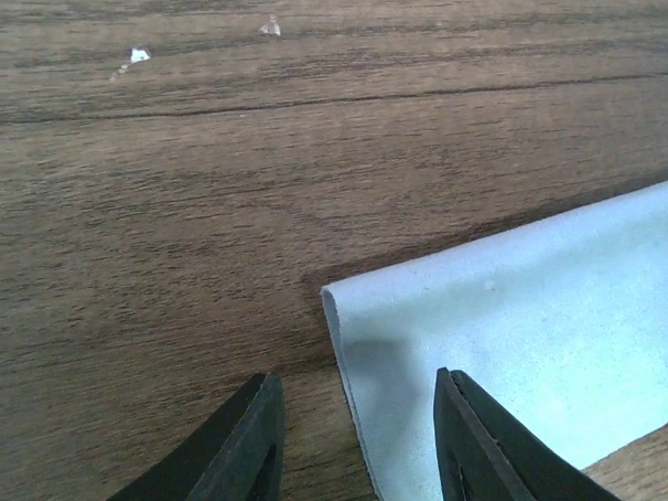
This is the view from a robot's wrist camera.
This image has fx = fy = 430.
How far do the fingertips need to slide left or right to match up with the flat pale blue cloth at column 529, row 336?
A: 4.5 cm to the left B: 4.5 cm to the right
B
The flat pale blue cloth — how far ahead of the fingertips along the approach axis? I need it in cm.
2.2 cm
